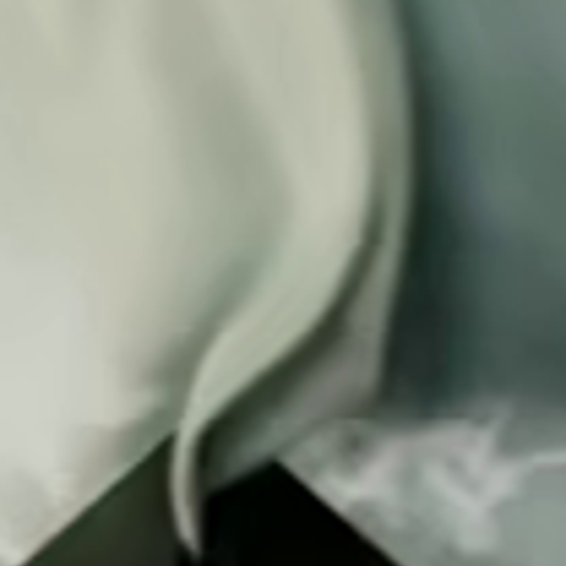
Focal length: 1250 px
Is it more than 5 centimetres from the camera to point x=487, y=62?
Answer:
Yes
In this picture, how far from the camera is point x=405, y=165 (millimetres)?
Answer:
It's 145 millimetres away.
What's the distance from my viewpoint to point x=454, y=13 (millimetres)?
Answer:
Estimated at 130 millimetres.
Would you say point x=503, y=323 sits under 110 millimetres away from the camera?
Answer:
No
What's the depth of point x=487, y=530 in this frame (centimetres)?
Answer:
Point x=487, y=530 sits about 17.6 centimetres away.
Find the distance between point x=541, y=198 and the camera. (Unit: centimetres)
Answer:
Looks like 13.7 centimetres.
